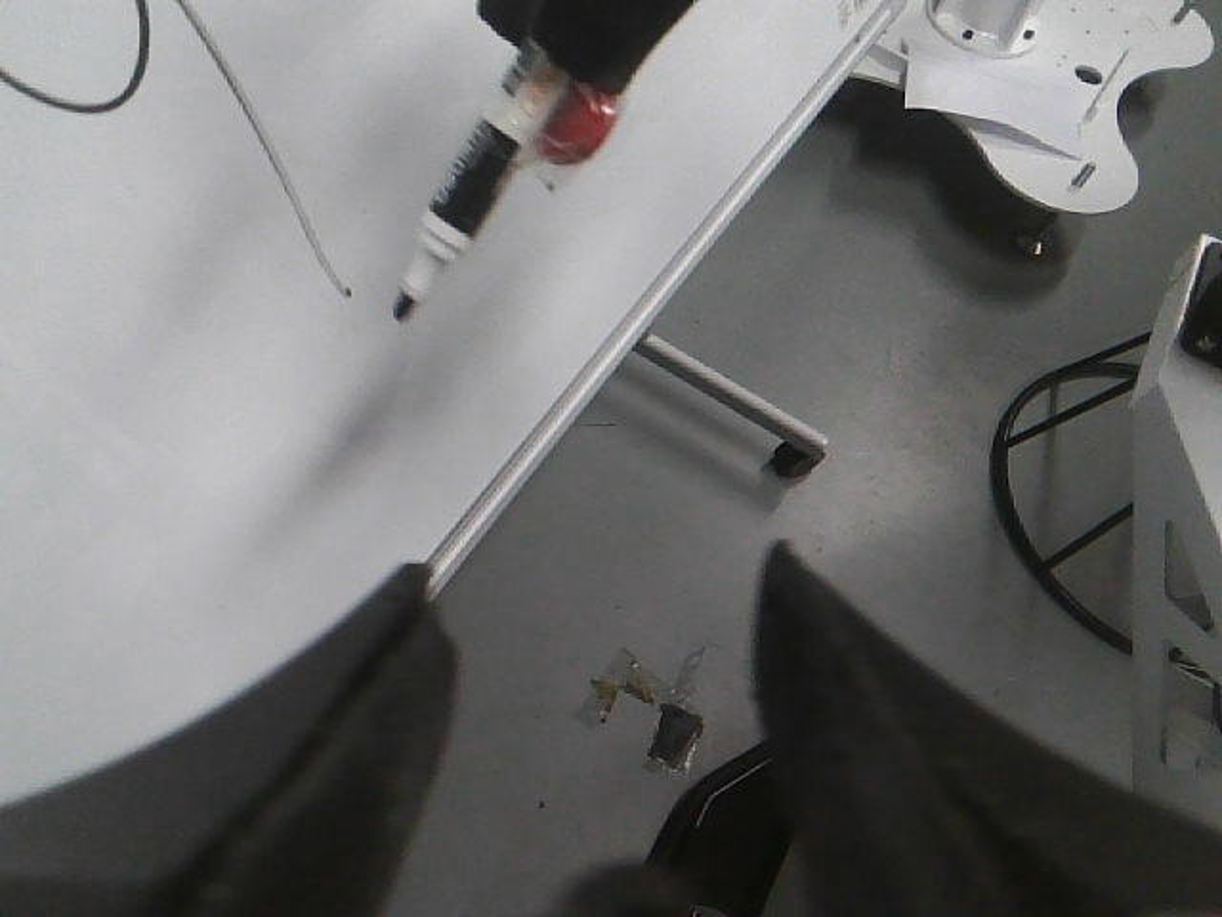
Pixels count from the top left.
- true width of the marker: 0.6 in.
- approx. length of the marker: 3.2 in.
- the marker distance from viewpoint: 9.7 in.
- camera depth of the stand wheel at (791, 463): 50.2 in.
